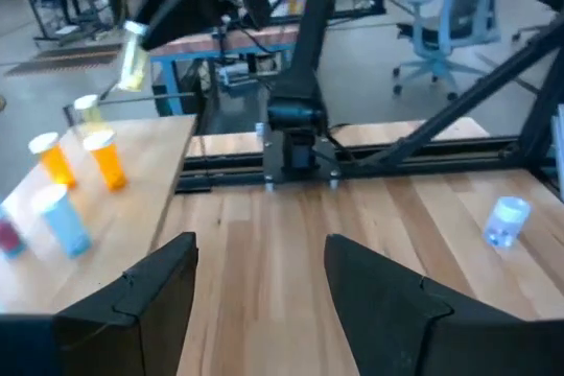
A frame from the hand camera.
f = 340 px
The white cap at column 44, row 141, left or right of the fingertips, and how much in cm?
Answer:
21.3 to the left
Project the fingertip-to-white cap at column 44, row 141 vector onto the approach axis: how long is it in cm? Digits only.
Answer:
25.3
